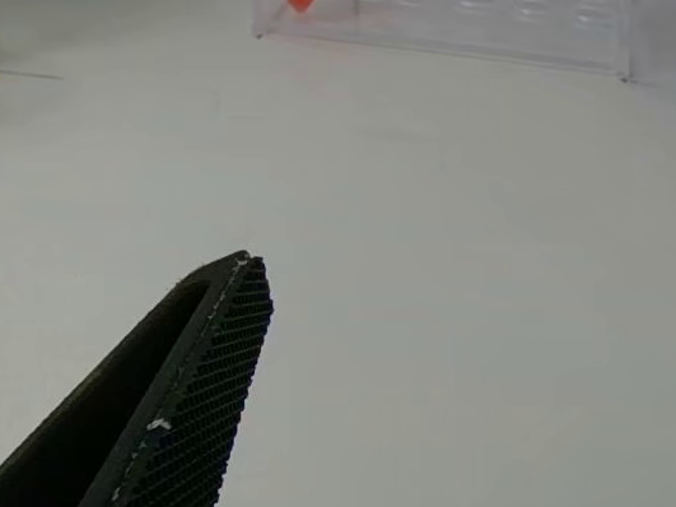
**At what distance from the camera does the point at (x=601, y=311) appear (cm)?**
32.2

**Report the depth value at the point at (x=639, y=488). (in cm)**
25.1

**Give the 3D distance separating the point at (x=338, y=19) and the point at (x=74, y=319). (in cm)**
28.7

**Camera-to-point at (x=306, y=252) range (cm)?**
35.8

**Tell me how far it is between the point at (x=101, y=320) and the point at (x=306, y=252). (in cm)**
8.3

